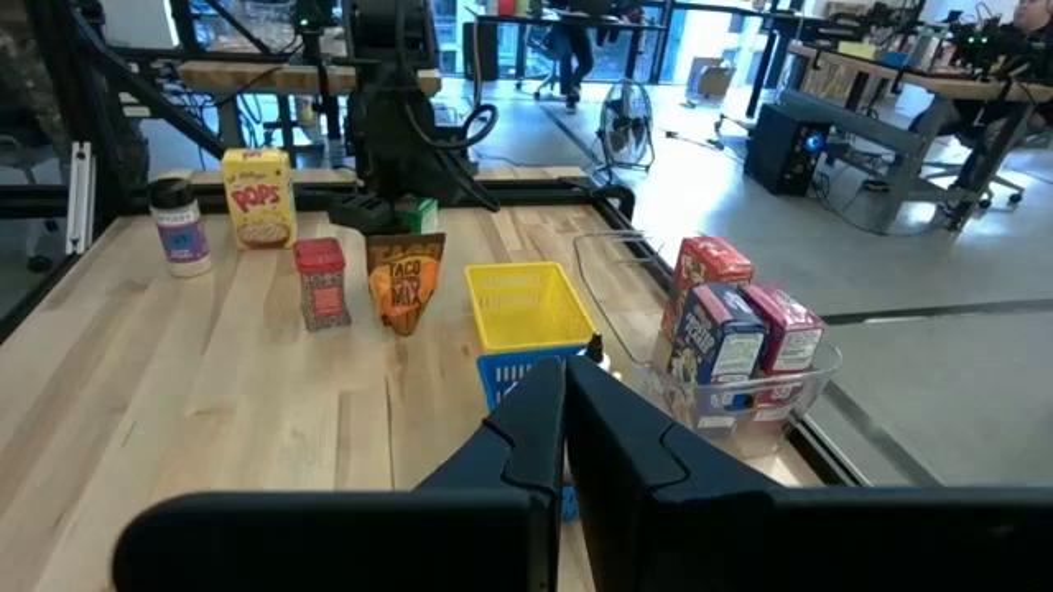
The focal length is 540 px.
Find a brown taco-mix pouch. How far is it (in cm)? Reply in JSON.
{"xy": [403, 255], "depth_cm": 54.5}
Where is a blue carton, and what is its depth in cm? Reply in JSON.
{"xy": [721, 334], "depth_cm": 42.2}
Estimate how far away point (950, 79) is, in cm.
249.7
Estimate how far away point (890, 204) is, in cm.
287.5
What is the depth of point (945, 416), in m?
1.787
